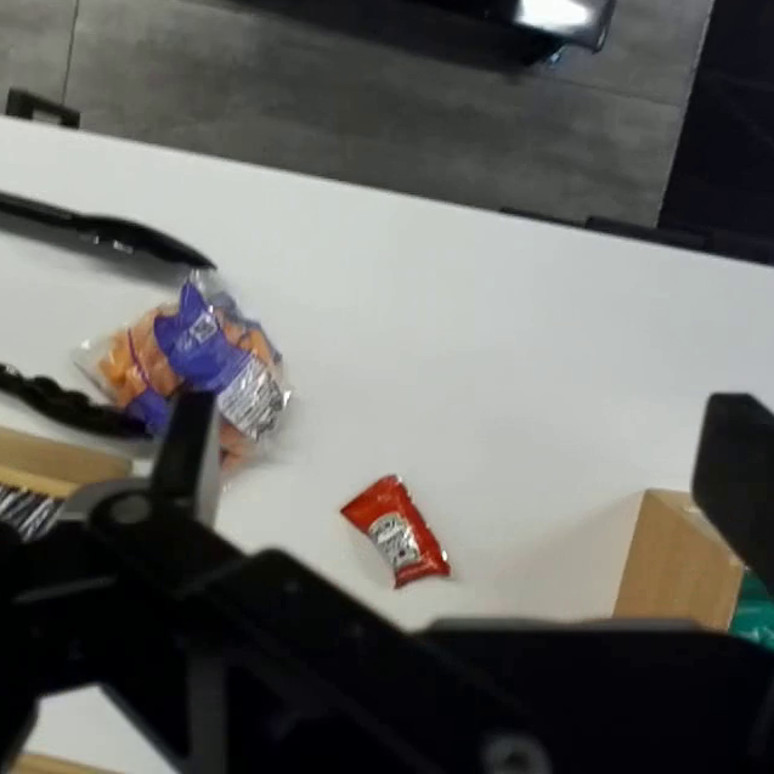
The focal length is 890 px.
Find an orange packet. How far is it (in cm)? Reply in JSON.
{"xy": [396, 531], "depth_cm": 52.0}
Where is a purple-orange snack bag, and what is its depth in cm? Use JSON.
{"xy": [197, 356], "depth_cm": 47.6}
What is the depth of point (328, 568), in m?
0.532
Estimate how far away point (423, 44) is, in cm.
137.8
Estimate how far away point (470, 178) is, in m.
1.420
